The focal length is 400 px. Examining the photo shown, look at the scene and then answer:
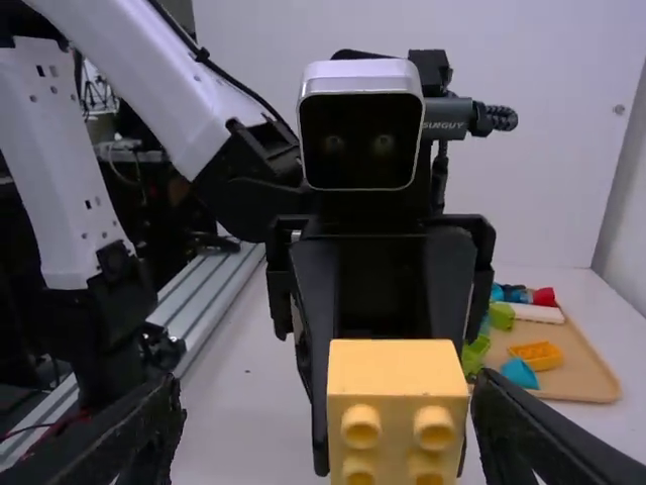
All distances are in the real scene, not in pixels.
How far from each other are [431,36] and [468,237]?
2.083 feet

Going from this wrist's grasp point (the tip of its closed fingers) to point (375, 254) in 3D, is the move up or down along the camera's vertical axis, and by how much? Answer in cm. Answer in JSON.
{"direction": "up", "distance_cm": 3.2}

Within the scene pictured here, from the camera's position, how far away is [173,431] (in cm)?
9.1

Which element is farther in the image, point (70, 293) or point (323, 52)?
point (323, 52)

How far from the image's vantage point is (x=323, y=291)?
0.459 feet

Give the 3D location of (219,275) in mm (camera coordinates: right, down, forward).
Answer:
(-190, 51, 718)

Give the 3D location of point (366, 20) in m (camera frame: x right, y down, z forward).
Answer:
(0.073, -0.388, 0.673)

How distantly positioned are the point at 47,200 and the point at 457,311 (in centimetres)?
32.3

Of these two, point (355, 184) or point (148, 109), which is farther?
point (148, 109)

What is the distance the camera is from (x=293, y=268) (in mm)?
149

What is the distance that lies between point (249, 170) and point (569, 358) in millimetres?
519

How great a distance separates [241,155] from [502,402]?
0.666 feet

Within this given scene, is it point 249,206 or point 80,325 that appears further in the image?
point 80,325

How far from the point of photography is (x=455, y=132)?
0.15m

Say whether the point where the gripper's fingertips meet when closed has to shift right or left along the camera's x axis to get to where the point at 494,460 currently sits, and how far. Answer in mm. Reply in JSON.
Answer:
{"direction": "right", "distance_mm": 35}

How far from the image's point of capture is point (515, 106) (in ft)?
2.27

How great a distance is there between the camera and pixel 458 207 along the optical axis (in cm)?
77.1

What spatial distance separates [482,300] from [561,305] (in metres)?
0.59

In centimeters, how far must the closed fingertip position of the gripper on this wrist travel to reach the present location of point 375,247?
7.7

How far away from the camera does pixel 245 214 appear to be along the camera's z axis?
0.821 feet

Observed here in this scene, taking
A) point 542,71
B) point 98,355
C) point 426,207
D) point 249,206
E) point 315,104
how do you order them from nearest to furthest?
point 315,104 → point 426,207 → point 249,206 → point 98,355 → point 542,71

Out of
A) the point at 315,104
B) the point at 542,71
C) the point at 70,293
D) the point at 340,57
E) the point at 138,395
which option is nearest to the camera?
the point at 138,395

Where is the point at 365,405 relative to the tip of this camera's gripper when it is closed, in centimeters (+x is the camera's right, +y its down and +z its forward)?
(0.8, 0.0, -0.9)

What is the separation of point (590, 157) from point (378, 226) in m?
0.72

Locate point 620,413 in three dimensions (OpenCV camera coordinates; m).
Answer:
(0.338, 0.190, 0.448)

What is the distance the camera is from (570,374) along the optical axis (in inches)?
19.91

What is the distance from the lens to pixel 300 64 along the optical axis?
71.3 centimetres
